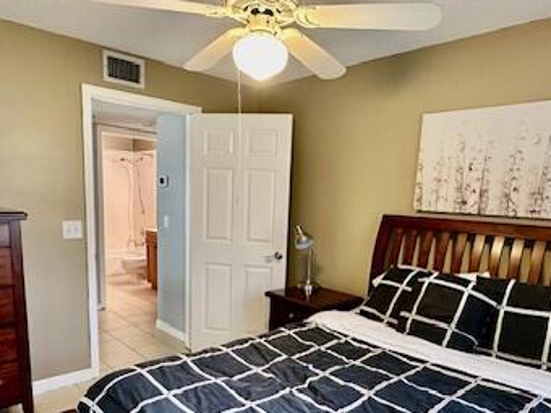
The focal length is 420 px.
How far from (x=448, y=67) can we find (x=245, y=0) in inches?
57.9

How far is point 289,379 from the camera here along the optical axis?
1547 millimetres

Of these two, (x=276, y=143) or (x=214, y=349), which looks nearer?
(x=214, y=349)

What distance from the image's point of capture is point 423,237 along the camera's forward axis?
2.59 meters

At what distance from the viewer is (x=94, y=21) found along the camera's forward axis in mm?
2607

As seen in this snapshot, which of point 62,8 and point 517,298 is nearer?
point 517,298

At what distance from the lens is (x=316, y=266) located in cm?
338

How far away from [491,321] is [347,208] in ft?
4.79

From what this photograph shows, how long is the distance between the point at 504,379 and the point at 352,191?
1.79 metres

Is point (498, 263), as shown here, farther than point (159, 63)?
No

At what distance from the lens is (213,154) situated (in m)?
3.47

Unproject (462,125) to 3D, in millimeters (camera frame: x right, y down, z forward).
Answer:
(1100, -450, 2499)

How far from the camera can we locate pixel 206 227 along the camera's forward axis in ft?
11.4

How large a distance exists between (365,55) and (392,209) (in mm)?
1060

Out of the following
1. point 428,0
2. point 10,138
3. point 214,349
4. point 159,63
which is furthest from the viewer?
point 159,63

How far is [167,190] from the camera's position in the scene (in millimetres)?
4102

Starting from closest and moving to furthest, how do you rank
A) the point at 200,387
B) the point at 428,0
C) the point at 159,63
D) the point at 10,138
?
the point at 200,387, the point at 428,0, the point at 10,138, the point at 159,63

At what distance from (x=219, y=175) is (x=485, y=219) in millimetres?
1992

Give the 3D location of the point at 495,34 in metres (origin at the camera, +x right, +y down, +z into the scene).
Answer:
(1.24, -0.93, 2.46)

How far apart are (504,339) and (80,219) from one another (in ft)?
8.82

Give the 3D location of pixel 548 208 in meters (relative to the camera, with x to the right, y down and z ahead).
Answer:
(1.43, 0.03, 2.16)

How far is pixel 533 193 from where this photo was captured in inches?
87.0

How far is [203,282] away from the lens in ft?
11.4
